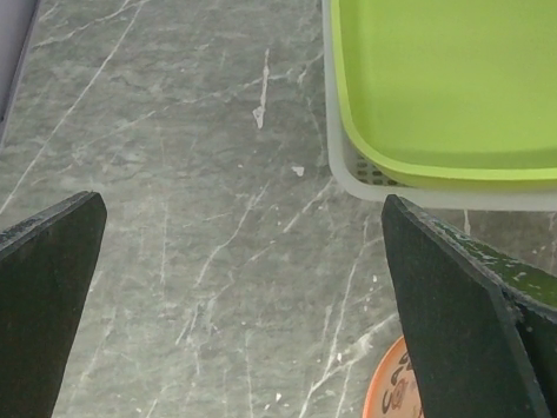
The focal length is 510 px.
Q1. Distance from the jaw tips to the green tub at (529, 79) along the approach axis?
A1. Roughly 276mm

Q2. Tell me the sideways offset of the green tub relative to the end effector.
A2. Right 260mm

